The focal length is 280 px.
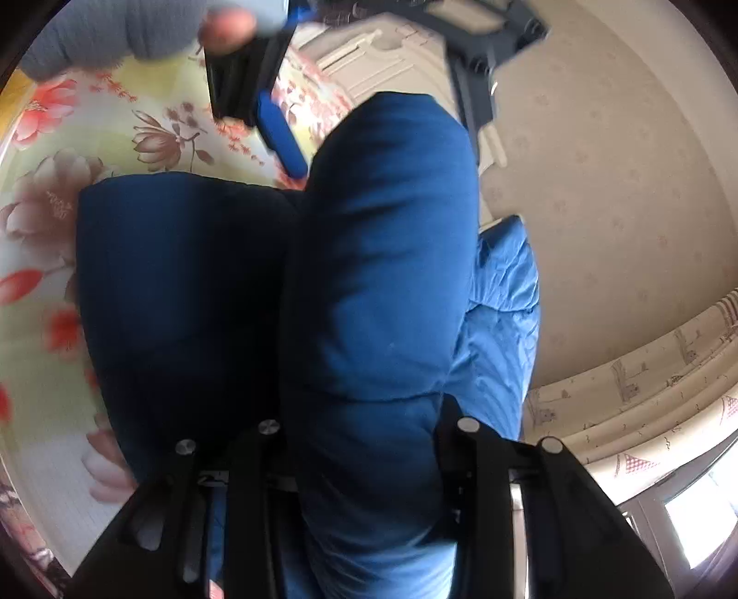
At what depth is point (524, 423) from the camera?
0.90m

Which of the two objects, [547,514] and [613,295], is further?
[613,295]

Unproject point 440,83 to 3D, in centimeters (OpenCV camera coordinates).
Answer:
(37.6, -112.3, 112.1)

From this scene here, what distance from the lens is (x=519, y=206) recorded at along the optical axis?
112.1 centimetres

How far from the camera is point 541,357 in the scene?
1147 mm

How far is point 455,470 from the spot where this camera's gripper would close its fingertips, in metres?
0.07

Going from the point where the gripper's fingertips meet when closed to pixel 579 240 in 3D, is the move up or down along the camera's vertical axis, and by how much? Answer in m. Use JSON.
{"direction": "up", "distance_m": 0.312}

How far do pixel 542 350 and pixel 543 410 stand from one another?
352mm

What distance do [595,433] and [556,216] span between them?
933mm

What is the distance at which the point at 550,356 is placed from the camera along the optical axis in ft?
3.71

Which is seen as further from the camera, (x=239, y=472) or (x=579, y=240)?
(x=579, y=240)

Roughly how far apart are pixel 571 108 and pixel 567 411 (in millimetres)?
1423

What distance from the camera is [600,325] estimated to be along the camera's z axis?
1.00 metres

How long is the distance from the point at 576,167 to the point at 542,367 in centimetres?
97.6

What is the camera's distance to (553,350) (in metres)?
1.12

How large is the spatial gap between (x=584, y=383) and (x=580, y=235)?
26.01 inches

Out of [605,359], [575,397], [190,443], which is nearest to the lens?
[190,443]

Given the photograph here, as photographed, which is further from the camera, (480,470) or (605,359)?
(605,359)

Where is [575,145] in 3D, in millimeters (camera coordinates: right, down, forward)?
(1002, -748, 943)

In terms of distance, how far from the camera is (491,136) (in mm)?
1089

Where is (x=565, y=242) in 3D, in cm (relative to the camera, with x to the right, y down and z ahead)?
(89.8, -26.5, 105.2)

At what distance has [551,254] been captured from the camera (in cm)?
108.5

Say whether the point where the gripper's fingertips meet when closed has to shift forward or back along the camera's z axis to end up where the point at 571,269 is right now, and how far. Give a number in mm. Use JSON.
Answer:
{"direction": "forward", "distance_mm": 922}

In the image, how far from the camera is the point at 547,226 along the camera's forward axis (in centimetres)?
107.7

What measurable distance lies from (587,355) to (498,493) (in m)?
1.43

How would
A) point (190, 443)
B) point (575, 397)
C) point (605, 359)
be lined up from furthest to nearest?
point (605, 359) → point (575, 397) → point (190, 443)

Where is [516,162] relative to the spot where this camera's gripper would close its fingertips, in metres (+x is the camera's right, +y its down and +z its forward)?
(0.696, -0.687, 0.963)
